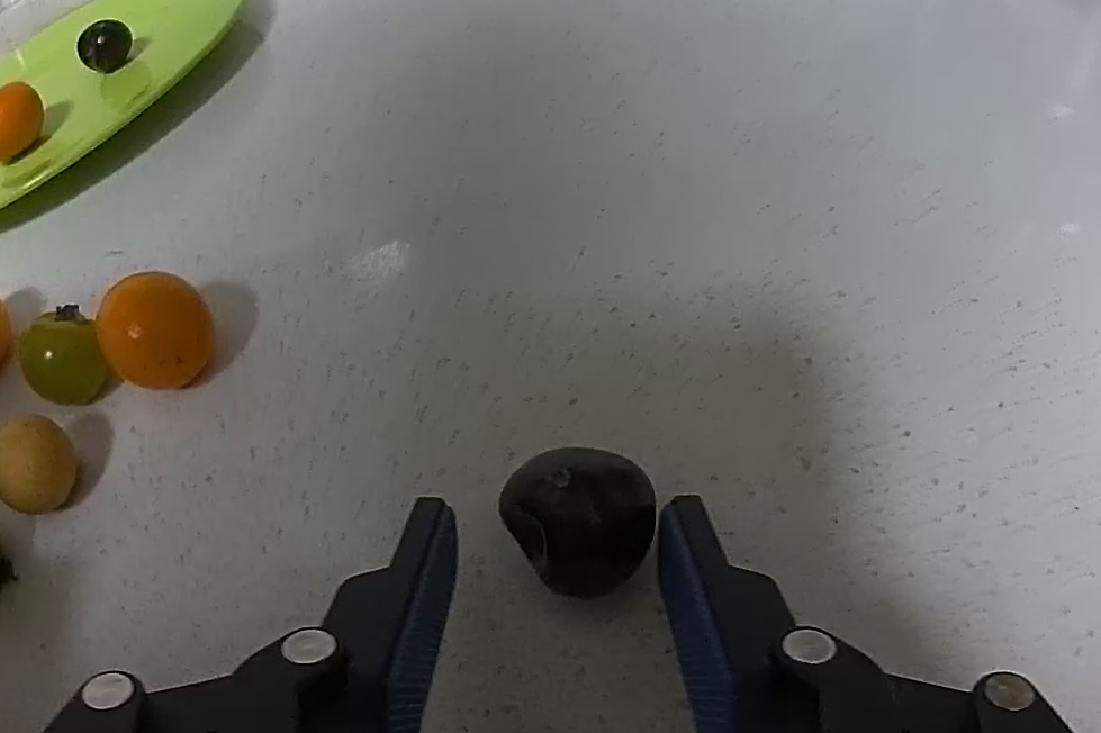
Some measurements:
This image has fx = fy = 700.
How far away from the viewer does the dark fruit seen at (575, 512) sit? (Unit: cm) 11.4
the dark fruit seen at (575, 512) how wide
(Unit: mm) 25
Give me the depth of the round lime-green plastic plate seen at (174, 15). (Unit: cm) 30.4
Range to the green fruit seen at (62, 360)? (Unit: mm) 150
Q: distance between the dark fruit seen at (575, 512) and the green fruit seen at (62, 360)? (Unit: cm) 14.1
